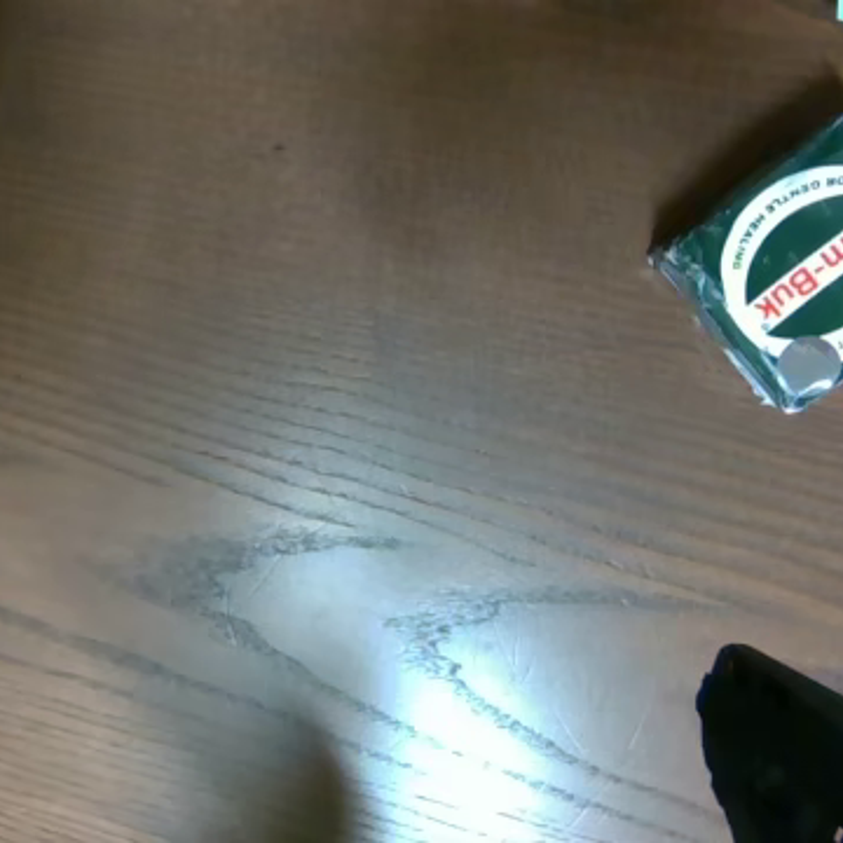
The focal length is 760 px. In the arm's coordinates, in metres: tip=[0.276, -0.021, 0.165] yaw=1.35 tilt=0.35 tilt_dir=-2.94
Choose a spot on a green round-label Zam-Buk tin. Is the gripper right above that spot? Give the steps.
Green round-label Zam-Buk tin: at (827, 258)
Spot straight below the gripper: (397, 449)
Gap right in the picture ≈ 0.122 m
Gap up in the picture ≈ 0.064 m
Picture right, in the arm's axes = (cos(yaw), sin(yaw)) = (cos(1.35), sin(1.35)) = (0.219, 0.976)
Picture up, in the arm's axes = (-sin(yaw), cos(yaw)) = (-0.976, 0.219)
Move = gap right × picture right + gap up × picture up = 0.122 × (0.219, 0.976) + 0.064 × (-0.976, 0.219) = (-0.036, 0.133) m
Target = tip + move = (0.276, -0.021) + (-0.036, 0.133) = (0.240, 0.112) m
Distance to move = √((-0.036)² + 0.133²) = 0.138 m
Lined up (within 0.02 m)? 0.138 ≥ 0.02, so no
